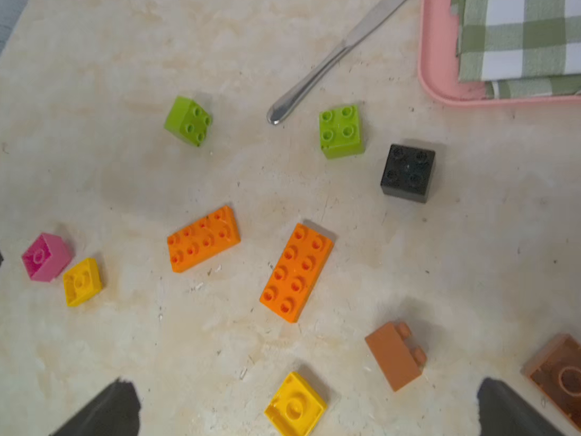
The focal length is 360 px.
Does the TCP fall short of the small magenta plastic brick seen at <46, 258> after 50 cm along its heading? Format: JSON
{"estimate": false}
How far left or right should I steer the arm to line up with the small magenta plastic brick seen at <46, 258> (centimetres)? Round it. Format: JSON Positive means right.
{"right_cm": -25}
